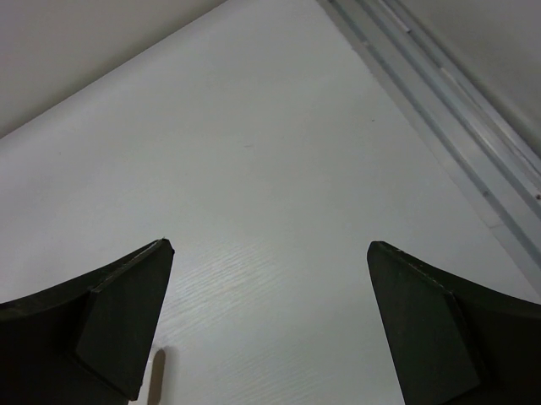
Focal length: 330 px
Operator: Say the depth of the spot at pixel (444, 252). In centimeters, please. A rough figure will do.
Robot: 33 centimeters.
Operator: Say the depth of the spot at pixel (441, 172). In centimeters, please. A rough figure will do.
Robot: 35 centimeters.
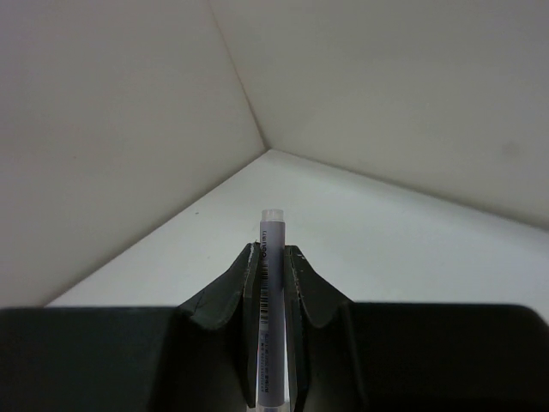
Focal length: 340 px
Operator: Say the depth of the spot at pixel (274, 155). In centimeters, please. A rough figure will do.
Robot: 75 centimeters.
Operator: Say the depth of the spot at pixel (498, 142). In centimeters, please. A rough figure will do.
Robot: 37 centimeters.
